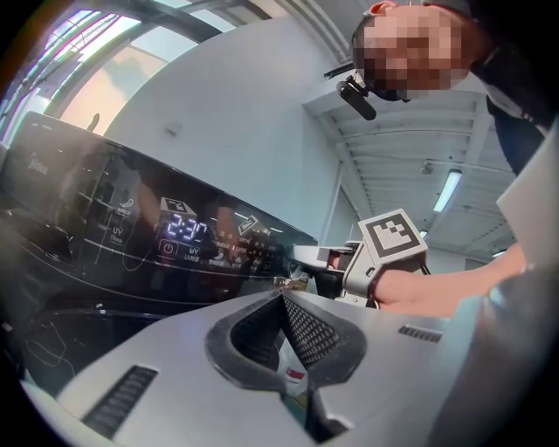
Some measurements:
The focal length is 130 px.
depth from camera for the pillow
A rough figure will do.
not in frame
Which of these two is further from the camera: the spot at 234,119, the lit display?
the spot at 234,119
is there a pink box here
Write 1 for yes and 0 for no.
0
how far away is the spot at 171,169 from the camera in this shot
A rough figure will do.
~0.11m
